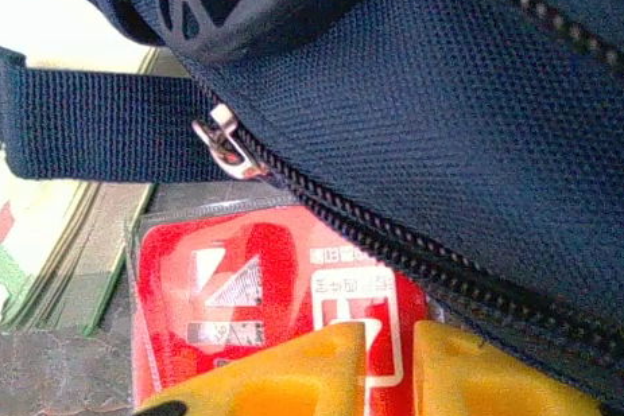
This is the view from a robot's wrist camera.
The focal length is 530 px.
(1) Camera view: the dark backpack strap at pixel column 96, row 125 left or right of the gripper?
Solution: left
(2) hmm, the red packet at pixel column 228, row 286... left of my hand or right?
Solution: left
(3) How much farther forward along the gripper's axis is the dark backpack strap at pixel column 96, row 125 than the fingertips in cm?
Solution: approx. 3.3 cm
